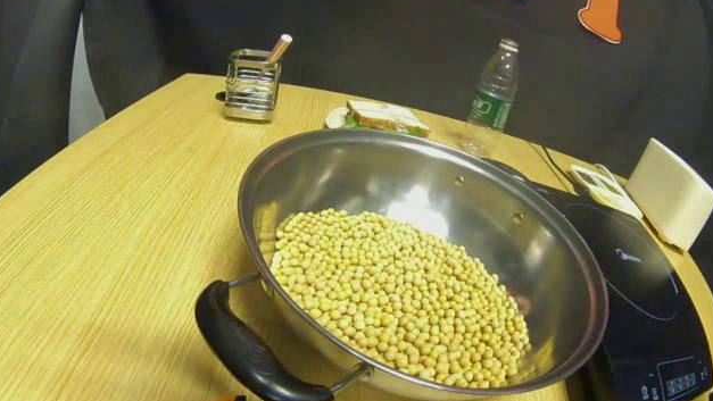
Prompt: Pick the farther one: the surface at 311,116 or the surface at 198,18.
[A] the surface at 311,116
[B] the surface at 198,18
Response: B

Prompt: Between the surface at 311,116 and the surface at 198,18, how far is it?
[A] 26 in
[B] 16 in
[C] 10 in
[D] 42 in
Response: B

Prompt: Checking: how far is the surface at 417,185 from my camera right now?
[A] 22 in
[B] 14 in
Response: B

Prompt: How far away does the surface at 358,207 sit from the point where this was shot?
[A] 13 in
[B] 5 in
[C] 8 in
[D] 20 in
Response: A

Prompt: I'd like the distance from the camera to the surface at 82,100.
[A] 99 in
[B] 25 in
[C] 198 in
[D] 49 in
Response: B

